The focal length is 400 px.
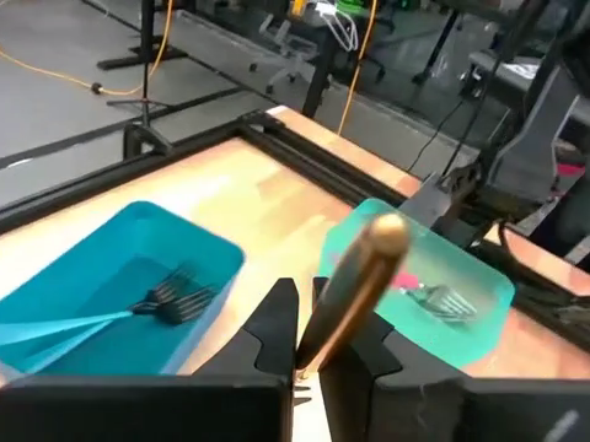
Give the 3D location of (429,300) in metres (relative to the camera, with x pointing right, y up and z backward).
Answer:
(0.140, -0.083, -0.428)

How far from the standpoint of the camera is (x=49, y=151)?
71.15 inches

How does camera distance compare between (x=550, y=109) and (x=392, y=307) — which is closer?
(x=392, y=307)

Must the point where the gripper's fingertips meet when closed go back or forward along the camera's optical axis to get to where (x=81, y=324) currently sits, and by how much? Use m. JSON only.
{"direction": "forward", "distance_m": 0.180}

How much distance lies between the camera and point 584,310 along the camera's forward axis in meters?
0.479

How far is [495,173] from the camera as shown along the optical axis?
1.495ft

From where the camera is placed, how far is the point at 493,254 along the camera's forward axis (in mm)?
552

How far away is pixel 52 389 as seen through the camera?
0.108ft

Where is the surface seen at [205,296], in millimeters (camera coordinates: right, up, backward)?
(-88, -75, -386)

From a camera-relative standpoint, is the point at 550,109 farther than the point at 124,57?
No

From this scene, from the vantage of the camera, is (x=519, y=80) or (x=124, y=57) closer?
(x=519, y=80)

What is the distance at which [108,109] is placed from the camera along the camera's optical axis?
88.11 inches

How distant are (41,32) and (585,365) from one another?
11.634 ft

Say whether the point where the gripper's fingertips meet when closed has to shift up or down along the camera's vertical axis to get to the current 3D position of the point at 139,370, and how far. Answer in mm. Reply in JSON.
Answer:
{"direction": "down", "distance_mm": 104}

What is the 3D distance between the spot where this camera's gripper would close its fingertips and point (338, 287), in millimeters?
49

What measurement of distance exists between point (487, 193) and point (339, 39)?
64.14 inches

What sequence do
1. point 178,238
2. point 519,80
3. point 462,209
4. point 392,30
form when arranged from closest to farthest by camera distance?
point 178,238 → point 462,209 → point 519,80 → point 392,30

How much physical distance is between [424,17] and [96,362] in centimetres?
432.1

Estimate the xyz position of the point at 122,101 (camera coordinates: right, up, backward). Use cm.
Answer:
(-103.7, 71.9, -231.4)

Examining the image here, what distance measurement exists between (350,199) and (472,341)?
271 millimetres

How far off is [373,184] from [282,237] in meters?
0.196

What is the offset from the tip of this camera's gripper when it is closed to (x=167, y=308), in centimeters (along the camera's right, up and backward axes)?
(-12.0, -6.1, -25.0)

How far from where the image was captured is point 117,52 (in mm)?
2862

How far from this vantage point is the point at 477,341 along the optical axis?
0.373m

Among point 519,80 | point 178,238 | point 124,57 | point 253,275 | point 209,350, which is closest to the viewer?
point 209,350

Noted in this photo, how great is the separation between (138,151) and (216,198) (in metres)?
0.145

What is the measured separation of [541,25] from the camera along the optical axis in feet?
2.832
